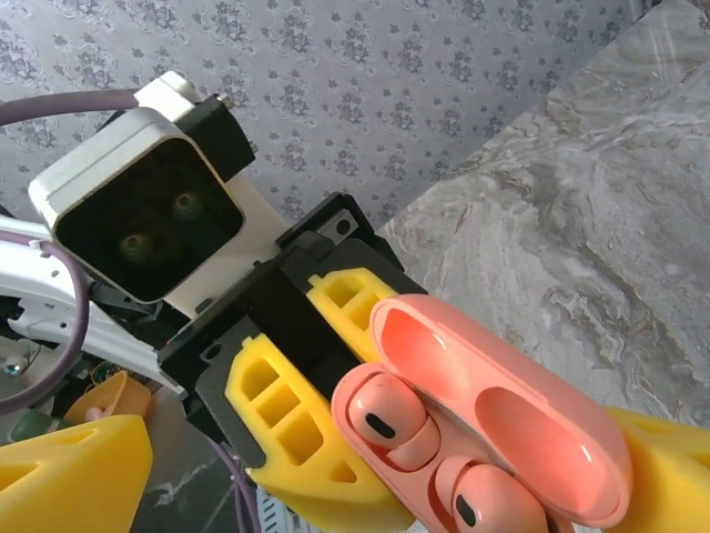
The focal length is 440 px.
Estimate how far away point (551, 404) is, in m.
0.070
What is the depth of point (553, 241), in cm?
48.6
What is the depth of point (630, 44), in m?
0.605
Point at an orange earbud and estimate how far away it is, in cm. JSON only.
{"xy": [388, 415], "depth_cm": 9.2}
